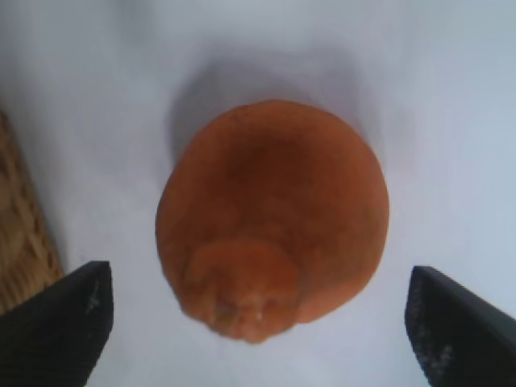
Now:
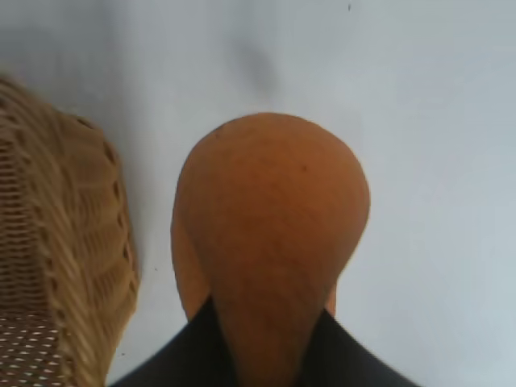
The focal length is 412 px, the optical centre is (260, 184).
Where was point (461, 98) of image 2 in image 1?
out of view
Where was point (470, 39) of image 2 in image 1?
out of view
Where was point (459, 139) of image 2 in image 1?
[485, 76]
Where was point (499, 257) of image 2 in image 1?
out of view
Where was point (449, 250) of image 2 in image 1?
[466, 225]
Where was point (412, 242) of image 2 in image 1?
[418, 217]
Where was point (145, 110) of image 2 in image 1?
[48, 61]
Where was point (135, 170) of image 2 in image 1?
[50, 143]
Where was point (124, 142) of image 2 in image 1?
[29, 106]
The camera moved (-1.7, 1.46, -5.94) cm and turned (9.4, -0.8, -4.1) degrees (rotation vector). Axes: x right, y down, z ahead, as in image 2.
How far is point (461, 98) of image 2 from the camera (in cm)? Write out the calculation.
Same point in image 1: out of view, so can't triangulate
Depth by eye ≈ 20.7 cm
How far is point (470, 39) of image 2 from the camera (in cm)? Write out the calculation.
Same point in image 1: out of view, so can't triangulate
Depth by eye ≈ 20.3 cm
